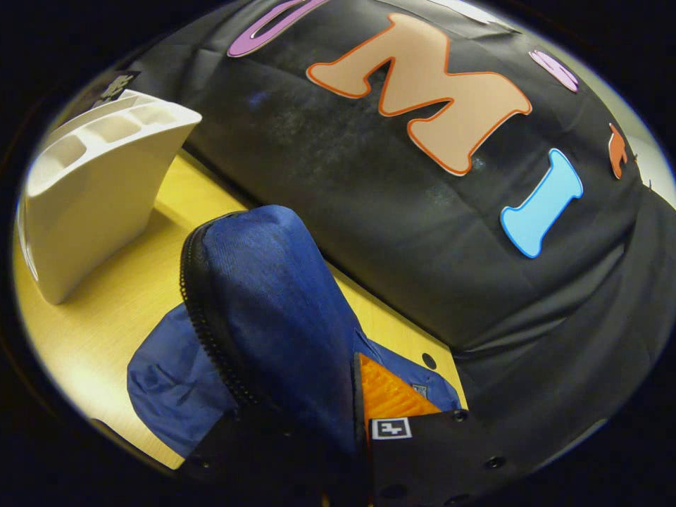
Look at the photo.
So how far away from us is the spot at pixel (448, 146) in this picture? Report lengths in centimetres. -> 32.6 cm
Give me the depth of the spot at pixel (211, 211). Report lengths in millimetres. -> 363 mm
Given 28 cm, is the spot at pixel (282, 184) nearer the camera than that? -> No
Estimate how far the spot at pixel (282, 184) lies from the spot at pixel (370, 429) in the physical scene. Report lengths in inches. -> 17.2 in
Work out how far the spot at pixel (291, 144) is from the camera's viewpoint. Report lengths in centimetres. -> 36.7 cm
